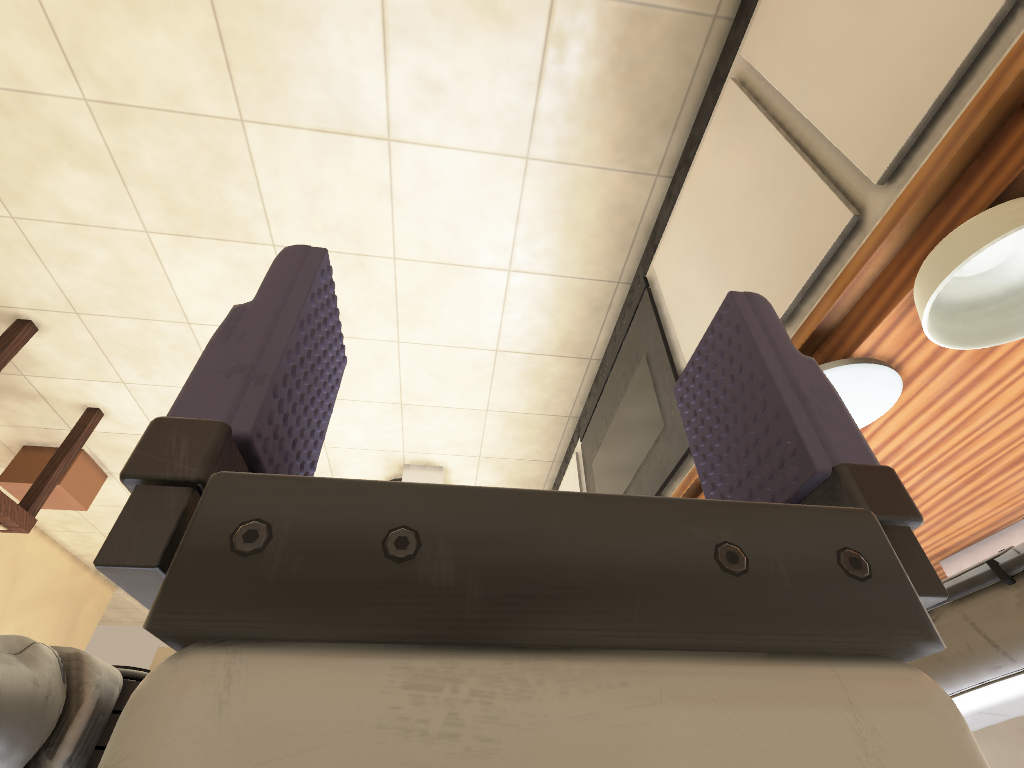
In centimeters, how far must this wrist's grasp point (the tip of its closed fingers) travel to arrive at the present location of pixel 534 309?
149.6

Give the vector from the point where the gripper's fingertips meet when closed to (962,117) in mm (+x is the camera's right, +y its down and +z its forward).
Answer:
(343, -190, 251)

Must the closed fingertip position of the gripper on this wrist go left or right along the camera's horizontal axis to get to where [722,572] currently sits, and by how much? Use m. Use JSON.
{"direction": "right", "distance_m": 0.024}

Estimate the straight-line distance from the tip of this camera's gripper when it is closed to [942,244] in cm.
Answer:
41.0

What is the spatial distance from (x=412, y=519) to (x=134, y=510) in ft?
0.126

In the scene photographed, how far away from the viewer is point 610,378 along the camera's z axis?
1.612 m

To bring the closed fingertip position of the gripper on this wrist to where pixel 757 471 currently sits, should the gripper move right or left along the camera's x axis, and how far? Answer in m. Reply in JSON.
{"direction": "right", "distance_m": 0.048}

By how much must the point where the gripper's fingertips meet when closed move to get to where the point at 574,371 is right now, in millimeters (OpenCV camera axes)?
(227, -31, 1700)

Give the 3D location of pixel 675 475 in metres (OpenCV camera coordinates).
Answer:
(0.372, 0.208, 1.127)

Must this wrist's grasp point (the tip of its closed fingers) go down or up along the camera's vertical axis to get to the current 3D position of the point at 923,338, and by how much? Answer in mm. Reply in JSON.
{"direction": "up", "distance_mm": 29}

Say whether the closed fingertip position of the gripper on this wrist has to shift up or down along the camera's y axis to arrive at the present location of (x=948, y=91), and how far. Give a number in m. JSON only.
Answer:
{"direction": "up", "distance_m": 0.301}

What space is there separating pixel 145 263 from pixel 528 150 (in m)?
1.165

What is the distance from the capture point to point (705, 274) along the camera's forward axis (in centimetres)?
102.9

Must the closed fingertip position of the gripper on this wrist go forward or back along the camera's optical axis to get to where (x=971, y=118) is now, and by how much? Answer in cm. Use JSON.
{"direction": "forward", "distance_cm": 24.4}

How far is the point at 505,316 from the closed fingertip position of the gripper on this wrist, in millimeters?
1512

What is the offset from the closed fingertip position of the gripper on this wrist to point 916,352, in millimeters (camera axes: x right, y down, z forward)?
(399, -17, 363)

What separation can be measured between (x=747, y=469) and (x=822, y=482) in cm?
1.8

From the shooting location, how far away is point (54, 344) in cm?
169.8

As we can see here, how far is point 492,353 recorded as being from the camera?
1.755 meters

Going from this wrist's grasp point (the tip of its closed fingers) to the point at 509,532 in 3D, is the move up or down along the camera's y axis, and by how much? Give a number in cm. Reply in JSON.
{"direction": "down", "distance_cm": 3.4}
